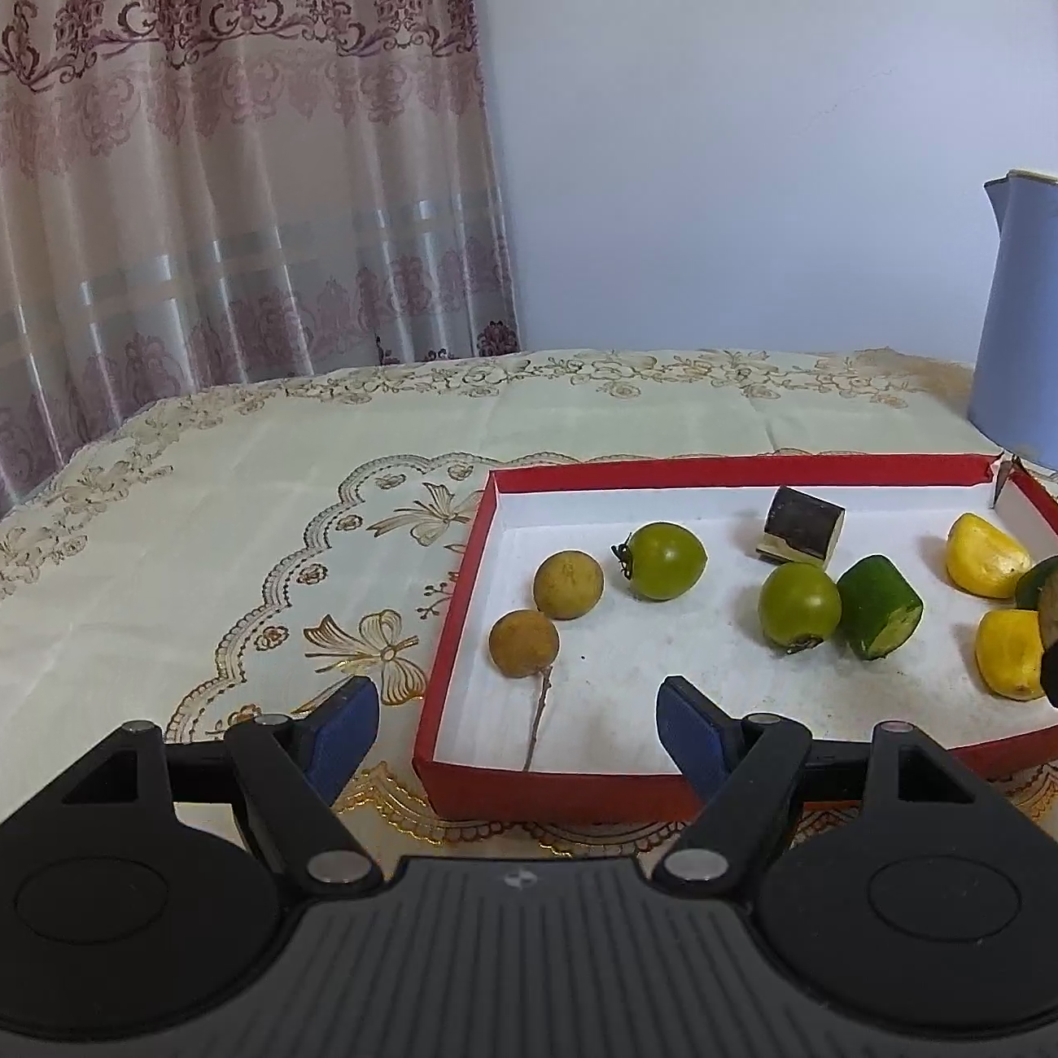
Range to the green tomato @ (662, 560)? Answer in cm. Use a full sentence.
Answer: The green tomato @ (662, 560) lies at roughly 25.5 cm from the camera.
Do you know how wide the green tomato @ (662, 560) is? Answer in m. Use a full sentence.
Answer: The real width of the green tomato @ (662, 560) is roughly 0.036 m.
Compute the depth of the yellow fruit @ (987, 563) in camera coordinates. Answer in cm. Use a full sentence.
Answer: From the viewpoint of this photo, the yellow fruit @ (987, 563) is 23.3 cm away.
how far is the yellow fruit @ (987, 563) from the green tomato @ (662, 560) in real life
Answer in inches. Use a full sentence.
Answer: The vector from the green tomato @ (662, 560) to the yellow fruit @ (987, 563) has a length of 6.6 in.
